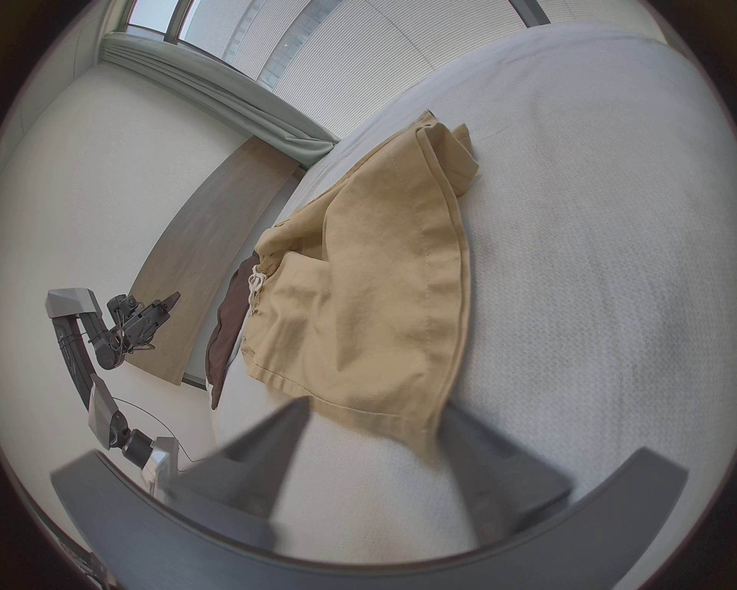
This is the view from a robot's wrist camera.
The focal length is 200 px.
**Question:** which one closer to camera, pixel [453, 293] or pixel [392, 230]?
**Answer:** pixel [453, 293]

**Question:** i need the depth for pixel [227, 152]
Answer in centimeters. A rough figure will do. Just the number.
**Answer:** 91

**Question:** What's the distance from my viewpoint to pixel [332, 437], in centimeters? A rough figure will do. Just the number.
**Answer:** 11

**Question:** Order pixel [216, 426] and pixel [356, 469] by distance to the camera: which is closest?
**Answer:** pixel [356, 469]

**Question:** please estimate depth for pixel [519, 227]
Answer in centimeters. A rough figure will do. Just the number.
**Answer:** 8

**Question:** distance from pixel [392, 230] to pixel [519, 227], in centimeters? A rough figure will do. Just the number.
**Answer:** 7

